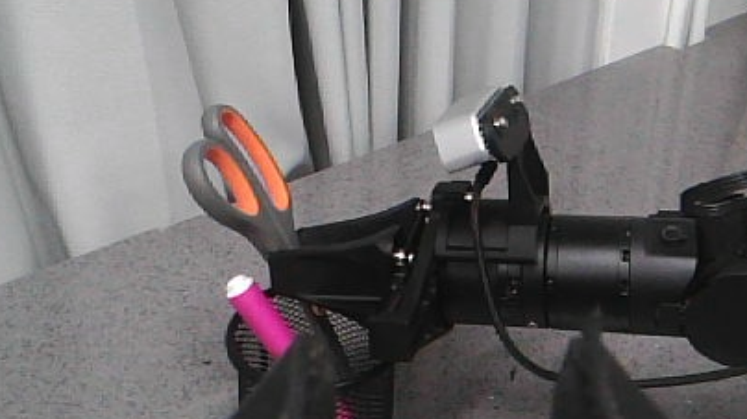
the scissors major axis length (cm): 7
